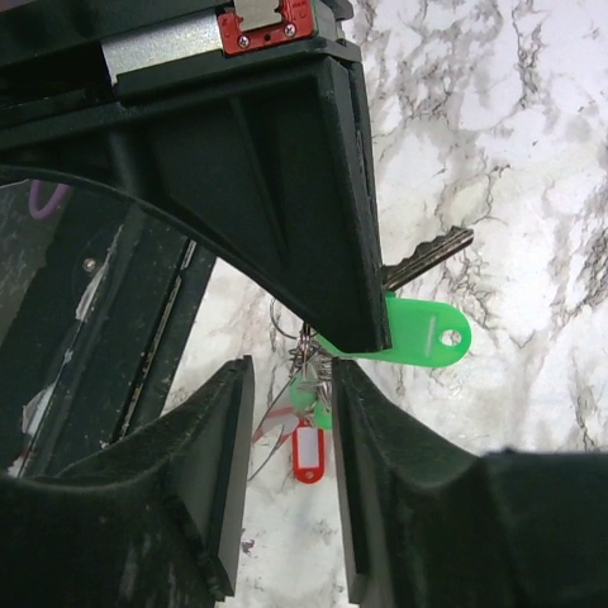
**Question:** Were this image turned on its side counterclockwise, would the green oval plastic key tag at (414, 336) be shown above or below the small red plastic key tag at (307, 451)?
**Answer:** above

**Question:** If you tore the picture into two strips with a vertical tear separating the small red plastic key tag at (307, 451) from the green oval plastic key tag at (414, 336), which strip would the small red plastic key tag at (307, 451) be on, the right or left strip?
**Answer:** left

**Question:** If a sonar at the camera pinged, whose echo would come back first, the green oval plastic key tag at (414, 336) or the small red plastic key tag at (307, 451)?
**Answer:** the green oval plastic key tag

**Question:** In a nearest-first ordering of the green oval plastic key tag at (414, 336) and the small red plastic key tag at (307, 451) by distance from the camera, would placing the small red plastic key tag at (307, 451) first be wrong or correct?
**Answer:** wrong

